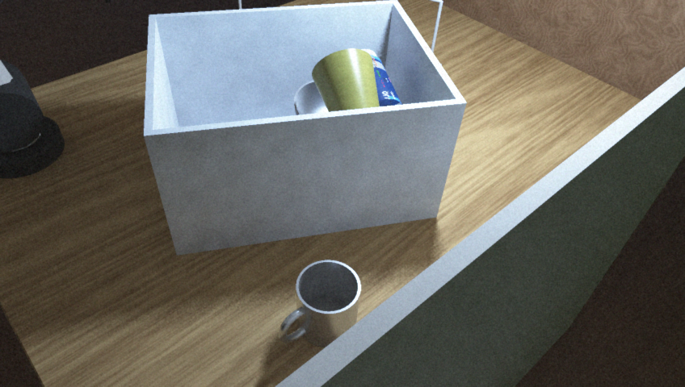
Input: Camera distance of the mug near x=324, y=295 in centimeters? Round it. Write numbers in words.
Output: seventy-two centimetres
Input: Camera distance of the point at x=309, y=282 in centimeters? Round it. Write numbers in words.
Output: sixty-eight centimetres
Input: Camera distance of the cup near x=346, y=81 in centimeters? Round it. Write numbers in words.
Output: seventy-two centimetres
